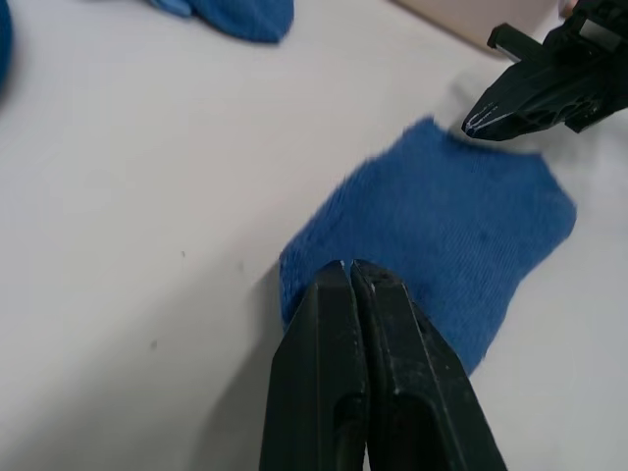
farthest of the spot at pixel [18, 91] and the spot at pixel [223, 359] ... the spot at pixel [18, 91]
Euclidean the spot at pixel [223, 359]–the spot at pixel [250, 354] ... 0.007 metres
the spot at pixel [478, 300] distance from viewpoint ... 0.122 metres
